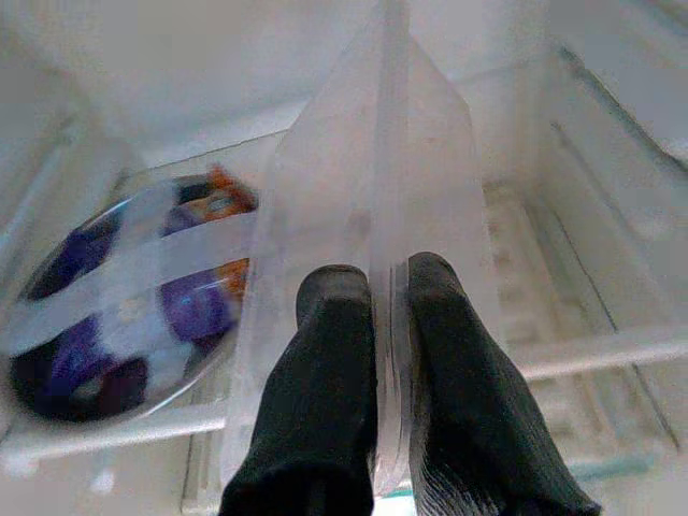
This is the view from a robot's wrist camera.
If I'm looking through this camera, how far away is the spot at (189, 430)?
About 20.0 centimetres.
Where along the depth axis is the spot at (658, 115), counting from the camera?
20.9 centimetres or so.
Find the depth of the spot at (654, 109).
Its depth is about 21.1 centimetres.
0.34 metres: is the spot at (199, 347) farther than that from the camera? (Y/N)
N
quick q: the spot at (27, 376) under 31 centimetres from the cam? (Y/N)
Y
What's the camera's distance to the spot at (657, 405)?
Depth: 28.8 centimetres.
